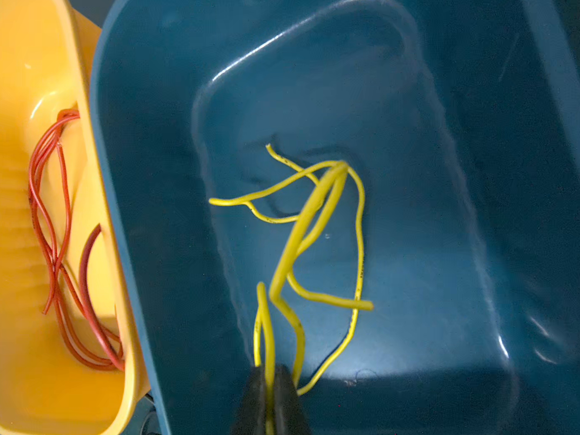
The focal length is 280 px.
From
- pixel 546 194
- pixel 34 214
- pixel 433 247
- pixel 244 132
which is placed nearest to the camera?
pixel 546 194

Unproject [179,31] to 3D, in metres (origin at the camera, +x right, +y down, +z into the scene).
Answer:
(-0.055, -0.086, 0.136)

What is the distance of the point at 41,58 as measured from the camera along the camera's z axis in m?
0.192

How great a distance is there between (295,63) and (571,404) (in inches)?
7.08

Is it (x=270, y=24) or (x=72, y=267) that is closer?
(x=270, y=24)

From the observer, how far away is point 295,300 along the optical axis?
0.165 m

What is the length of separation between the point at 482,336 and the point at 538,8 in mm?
120

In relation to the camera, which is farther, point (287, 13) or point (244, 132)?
point (244, 132)

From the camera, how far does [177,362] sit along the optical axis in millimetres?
131

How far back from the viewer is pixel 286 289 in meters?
0.167

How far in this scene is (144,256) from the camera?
0.129 metres

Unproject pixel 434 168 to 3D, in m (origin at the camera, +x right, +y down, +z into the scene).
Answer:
(0.068, -0.022, 0.140)

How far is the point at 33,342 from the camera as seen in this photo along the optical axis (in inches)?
8.06

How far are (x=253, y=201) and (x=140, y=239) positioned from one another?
67mm

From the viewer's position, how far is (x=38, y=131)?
0.229 metres

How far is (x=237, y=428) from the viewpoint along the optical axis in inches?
2.58

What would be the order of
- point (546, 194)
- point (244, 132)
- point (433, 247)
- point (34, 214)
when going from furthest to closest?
point (34, 214)
point (244, 132)
point (433, 247)
point (546, 194)

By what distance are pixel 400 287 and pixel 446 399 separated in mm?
54

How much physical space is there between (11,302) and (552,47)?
1.069 ft

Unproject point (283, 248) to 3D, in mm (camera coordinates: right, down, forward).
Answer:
(-4, 17, 166)

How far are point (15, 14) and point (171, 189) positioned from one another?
14.3cm

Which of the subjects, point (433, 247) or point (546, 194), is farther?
point (433, 247)

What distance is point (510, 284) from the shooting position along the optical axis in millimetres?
128
